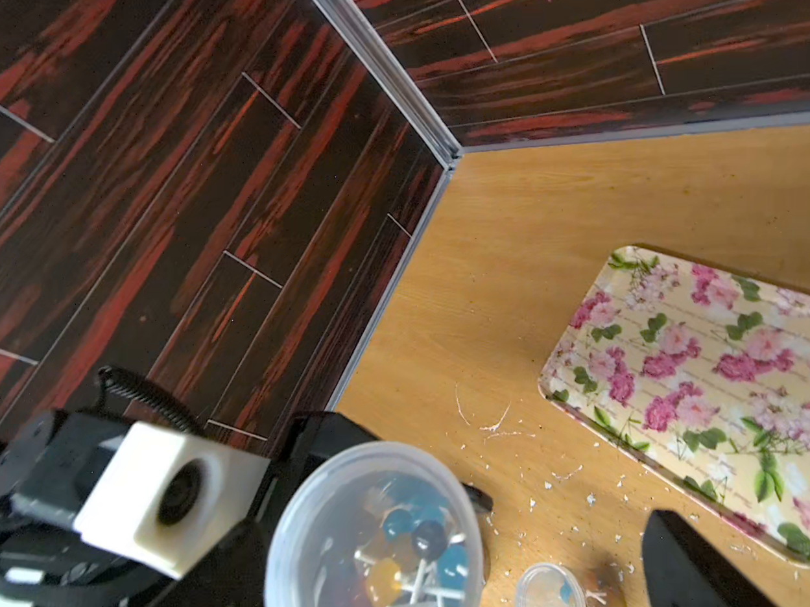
If the lid at pixel x=549, y=595 were pushed directly toward the centre of the photo, which way would it move in the image, left or right?
left

For the lid at pixel x=549, y=595 to switch to the other side of the gripper, must it move right or left in the camera's view?
left

